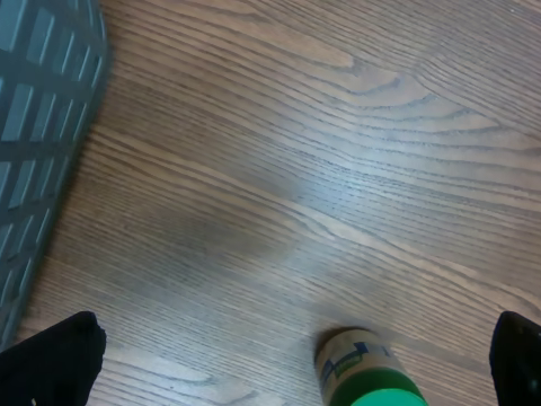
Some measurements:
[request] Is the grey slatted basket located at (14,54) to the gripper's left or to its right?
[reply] left
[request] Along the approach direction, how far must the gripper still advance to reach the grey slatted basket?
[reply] 3.4 inches forward.
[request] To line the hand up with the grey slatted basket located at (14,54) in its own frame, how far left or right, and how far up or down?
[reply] 4.2 inches left, then 2.4 inches up.
